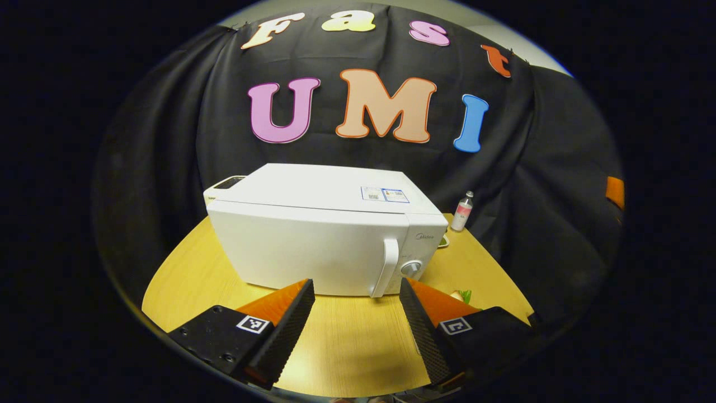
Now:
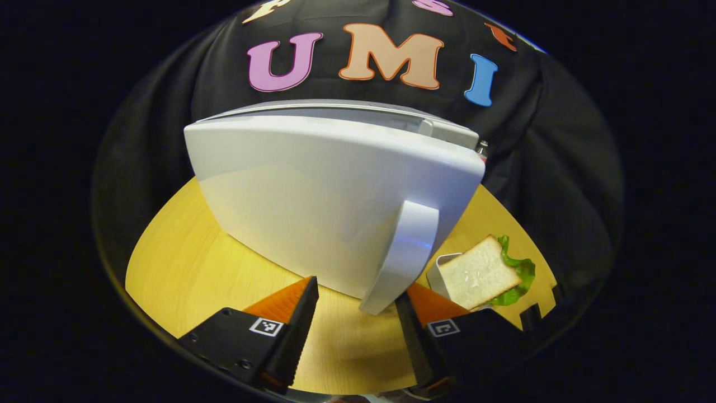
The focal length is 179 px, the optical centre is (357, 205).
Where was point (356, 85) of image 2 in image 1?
[352, 141]
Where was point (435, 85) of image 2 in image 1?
[426, 138]
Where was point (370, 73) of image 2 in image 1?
[365, 129]
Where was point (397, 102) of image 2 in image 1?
[390, 158]
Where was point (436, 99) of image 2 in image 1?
[427, 152]
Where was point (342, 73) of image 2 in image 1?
[339, 130]
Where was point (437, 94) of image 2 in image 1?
[427, 146]
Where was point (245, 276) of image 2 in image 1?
hidden
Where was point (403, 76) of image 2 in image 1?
[395, 131]
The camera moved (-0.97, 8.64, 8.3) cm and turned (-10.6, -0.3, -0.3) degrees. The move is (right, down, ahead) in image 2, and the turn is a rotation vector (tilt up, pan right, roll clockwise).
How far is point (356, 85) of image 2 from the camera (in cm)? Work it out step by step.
Match in image 1: (352, 141)
Lens distortion: too large to triangulate
Depth ≈ 47.7 cm
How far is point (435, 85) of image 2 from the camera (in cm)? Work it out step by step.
Match in image 1: (426, 138)
Lens distortion: too large to triangulate
Depth ≈ 43.6 cm
